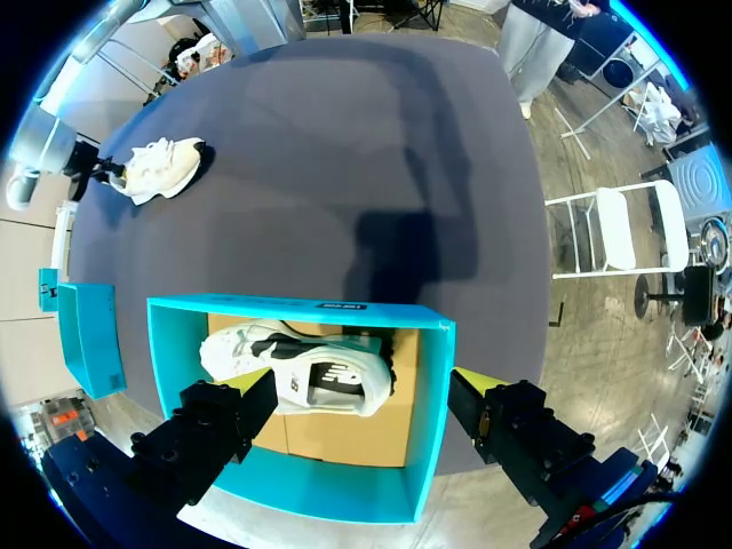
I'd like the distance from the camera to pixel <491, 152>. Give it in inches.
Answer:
Roughly 13.4 inches
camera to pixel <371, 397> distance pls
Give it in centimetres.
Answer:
Roughly 22.9 centimetres
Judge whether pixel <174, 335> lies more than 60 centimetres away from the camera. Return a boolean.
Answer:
False
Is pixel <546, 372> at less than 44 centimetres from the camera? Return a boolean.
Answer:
False
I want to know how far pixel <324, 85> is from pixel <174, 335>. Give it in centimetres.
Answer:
Roughly 52.0 centimetres
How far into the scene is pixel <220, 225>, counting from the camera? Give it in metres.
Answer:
Roughly 0.366 metres
